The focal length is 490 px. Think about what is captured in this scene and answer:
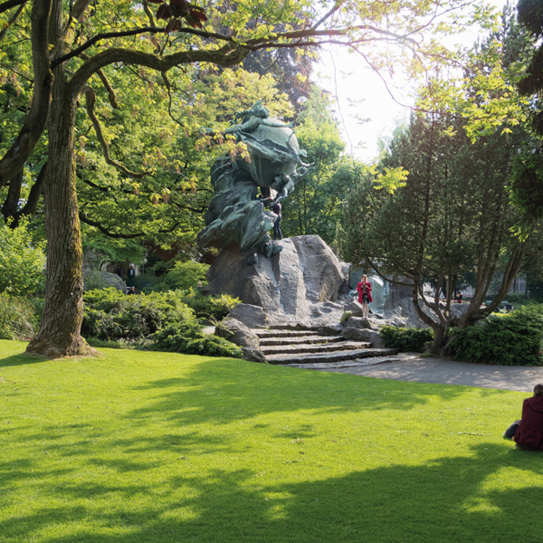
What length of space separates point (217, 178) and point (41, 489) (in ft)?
58.2

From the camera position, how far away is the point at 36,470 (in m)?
4.57

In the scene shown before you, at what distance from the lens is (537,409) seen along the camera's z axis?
575 cm

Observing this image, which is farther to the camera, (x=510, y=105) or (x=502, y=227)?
(x=502, y=227)

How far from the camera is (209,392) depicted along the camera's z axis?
8.42 meters

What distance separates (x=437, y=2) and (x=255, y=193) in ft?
39.2

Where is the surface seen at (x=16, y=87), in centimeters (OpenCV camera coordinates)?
(-543, -393, 1039)

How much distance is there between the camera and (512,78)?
7.04m

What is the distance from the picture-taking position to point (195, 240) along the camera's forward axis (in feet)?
81.8

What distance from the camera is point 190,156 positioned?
84.7 feet

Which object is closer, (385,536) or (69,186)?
(385,536)

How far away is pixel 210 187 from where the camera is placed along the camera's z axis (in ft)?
82.7

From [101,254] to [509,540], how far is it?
29461 millimetres

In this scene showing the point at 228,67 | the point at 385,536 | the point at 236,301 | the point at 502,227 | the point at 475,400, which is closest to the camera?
the point at 385,536

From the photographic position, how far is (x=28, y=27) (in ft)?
44.1

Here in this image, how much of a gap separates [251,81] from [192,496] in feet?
80.6

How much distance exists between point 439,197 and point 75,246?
1028 centimetres

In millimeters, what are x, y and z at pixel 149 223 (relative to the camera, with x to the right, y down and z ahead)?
(-6025, -2361, 24000)

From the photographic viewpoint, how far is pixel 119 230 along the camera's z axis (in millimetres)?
23469

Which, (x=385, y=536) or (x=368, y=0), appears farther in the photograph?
(x=368, y=0)

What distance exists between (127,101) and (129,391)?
16.0m

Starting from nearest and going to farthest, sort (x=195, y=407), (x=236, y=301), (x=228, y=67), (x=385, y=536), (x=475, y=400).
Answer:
(x=385, y=536)
(x=195, y=407)
(x=475, y=400)
(x=228, y=67)
(x=236, y=301)

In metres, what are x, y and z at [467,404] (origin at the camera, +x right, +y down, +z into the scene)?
(3.42, 2.32, 8.51)
